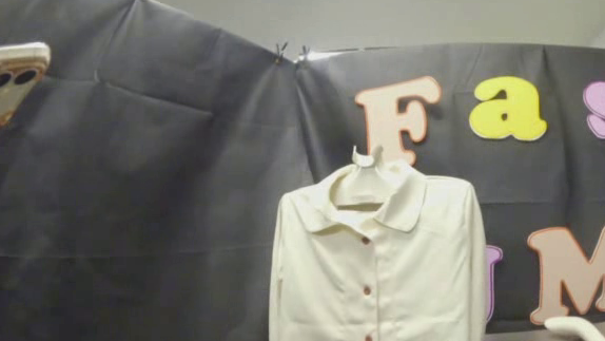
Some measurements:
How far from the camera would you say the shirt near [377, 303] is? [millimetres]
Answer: 536 millimetres
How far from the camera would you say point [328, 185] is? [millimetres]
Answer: 663 millimetres
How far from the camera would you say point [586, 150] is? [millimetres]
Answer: 738 millimetres
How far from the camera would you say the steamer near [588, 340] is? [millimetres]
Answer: 385 millimetres
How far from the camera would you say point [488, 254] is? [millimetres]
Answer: 780 millimetres
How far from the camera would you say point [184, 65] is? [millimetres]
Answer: 837 millimetres
